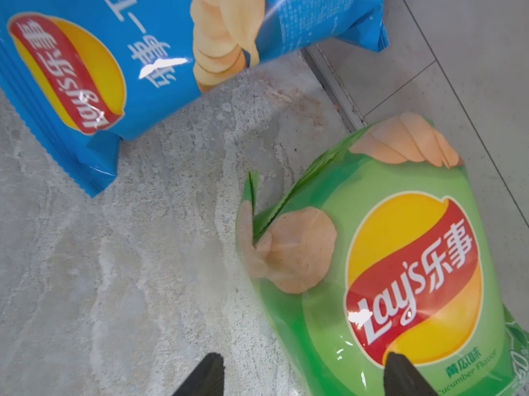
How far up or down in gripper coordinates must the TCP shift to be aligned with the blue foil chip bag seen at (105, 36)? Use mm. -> Move the gripper 97 mm up.
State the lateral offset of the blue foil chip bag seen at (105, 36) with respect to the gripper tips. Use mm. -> Close to 77 mm left.
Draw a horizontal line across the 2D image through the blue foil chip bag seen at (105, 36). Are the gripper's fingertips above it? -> No.
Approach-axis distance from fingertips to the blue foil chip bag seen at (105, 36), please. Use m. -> Still 0.058 m.
